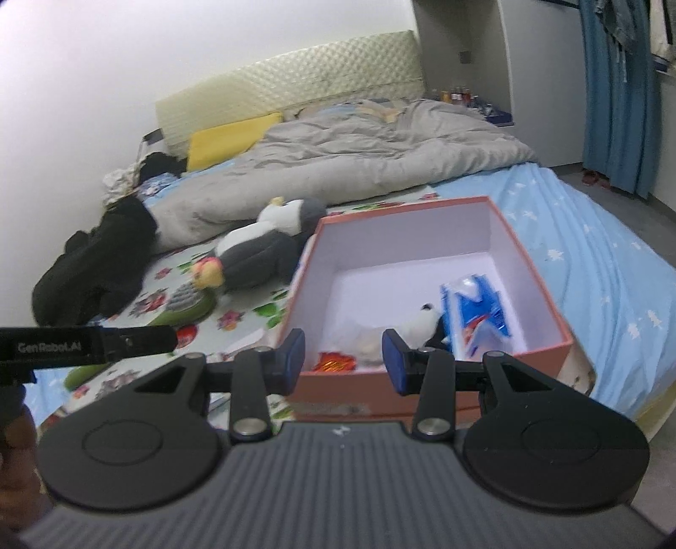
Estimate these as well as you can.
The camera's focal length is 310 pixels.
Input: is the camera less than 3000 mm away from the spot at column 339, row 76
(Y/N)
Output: Y
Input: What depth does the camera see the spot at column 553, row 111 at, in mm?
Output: 1575 mm
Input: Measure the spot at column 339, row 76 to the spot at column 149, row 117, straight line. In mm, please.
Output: 1379 mm
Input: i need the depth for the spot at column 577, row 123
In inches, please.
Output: 64.2 in
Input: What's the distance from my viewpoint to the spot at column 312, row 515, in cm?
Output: 3.4 cm
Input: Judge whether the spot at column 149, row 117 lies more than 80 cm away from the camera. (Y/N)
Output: Y
